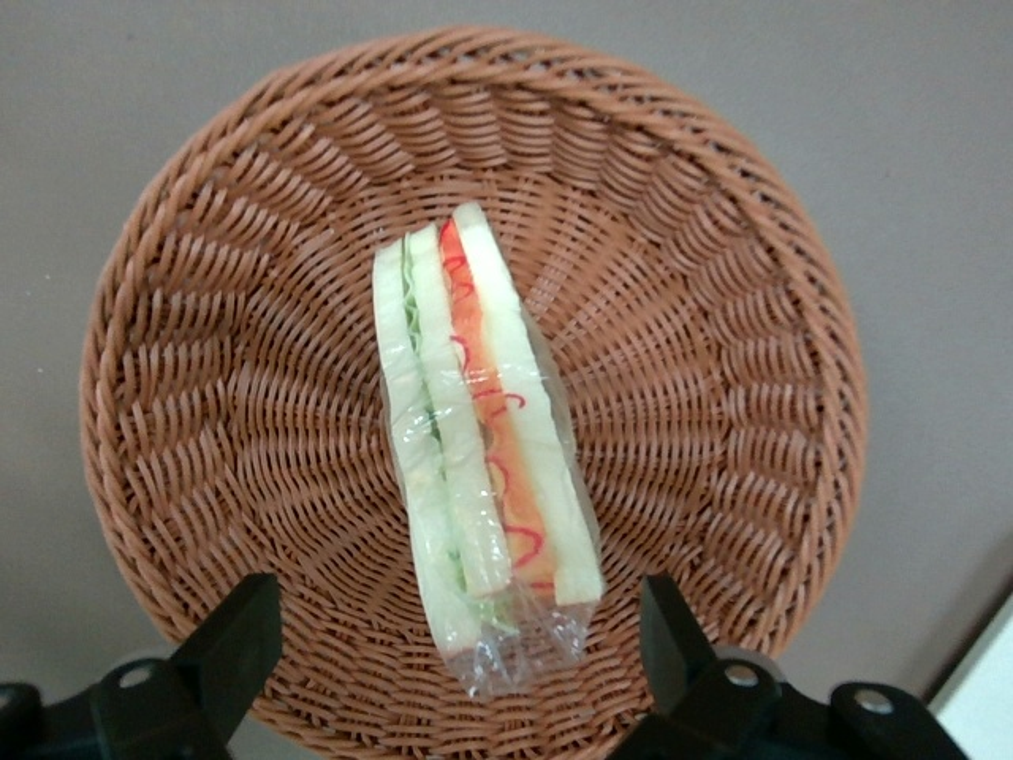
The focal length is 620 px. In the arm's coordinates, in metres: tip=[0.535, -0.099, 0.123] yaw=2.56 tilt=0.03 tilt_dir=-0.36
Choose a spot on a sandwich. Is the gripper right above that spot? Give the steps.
Sandwich: at (477, 474)
Spot straight below the gripper: (465, 584)
Error right in the picture ≈ 0.003 m
Error up in the picture ≈ 0.028 m
Picture right, in the arm's axes = (cos(yaw), sin(yaw)) = (cos(2.56), sin(2.56)) = (-0.836, 0.549)
Picture up, in the arm's axes = (-sin(yaw), cos(yaw)) = (-0.549, -0.836)
Move = error right × picture right + error up × picture up = 0.003 × (-0.836, 0.549) + 0.028 × (-0.549, -0.836) = (-0.018, -0.022) m
Target = tip + move = (0.535, -0.099) + (-0.018, -0.022) = (0.517, -0.121) m
Length of the move = √((-0.018)² + (-0.022)²) = 0.028 m
Lined up (within 0.02 m)? 0.028 ≥ 0.02, so no
